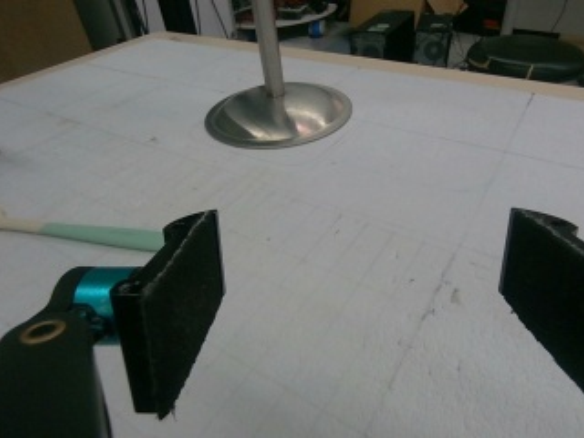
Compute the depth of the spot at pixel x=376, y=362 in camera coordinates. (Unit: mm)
185 millimetres.
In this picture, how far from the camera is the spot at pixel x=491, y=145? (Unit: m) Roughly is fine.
0.32 metres.
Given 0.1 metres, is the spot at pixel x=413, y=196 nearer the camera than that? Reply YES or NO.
NO.
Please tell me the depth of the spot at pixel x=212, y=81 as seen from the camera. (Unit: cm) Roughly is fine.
50 centimetres.
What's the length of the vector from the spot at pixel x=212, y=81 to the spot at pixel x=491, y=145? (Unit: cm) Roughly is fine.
34 centimetres.
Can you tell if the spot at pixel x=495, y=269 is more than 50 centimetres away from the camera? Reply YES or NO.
NO.
